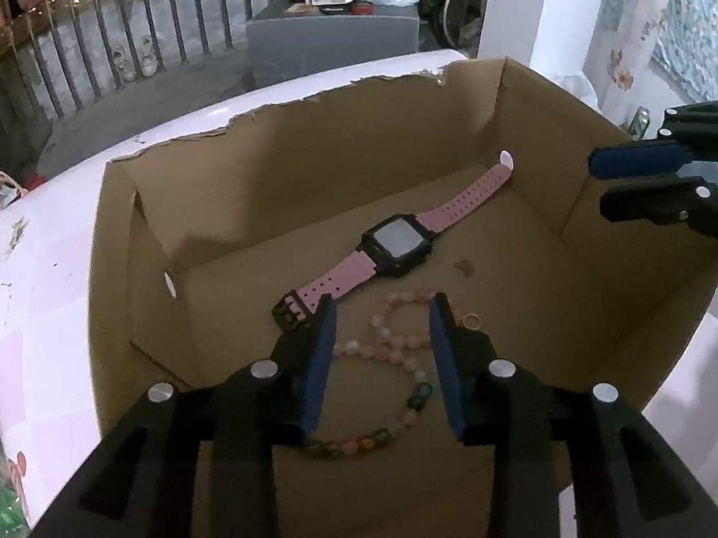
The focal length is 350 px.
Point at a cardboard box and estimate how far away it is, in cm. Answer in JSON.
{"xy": [244, 212], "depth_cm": 21.8}
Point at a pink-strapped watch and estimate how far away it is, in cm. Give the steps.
Pixel: (396, 245)
Endpoints: (383, 221), (411, 269)
Apparent size = √((411 - 383)² + (269 - 221)²) = 56 px
Actual size ≈ 3.8 cm
Distance from the camera = focal length × actual size / apparent size = 350 × 3.8 / 56 = 23.8 cm
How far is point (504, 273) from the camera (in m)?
0.238
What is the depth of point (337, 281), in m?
0.218
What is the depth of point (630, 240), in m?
0.199
